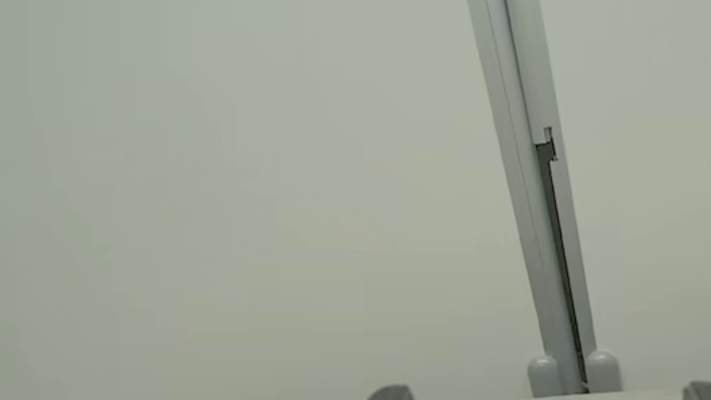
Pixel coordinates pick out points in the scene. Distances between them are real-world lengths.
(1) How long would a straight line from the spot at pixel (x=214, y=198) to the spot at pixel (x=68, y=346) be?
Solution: 13.7 inches.
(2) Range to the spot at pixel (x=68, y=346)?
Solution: 40.2 inches.
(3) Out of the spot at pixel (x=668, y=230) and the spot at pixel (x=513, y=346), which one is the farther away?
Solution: The spot at pixel (x=513, y=346).
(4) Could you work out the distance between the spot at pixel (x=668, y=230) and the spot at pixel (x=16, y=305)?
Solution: 34.1 inches.
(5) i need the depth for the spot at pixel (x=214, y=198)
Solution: 33.7 inches.
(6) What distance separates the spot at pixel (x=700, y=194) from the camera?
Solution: 24.6 inches.
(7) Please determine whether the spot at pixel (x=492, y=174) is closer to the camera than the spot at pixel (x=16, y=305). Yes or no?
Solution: Yes.
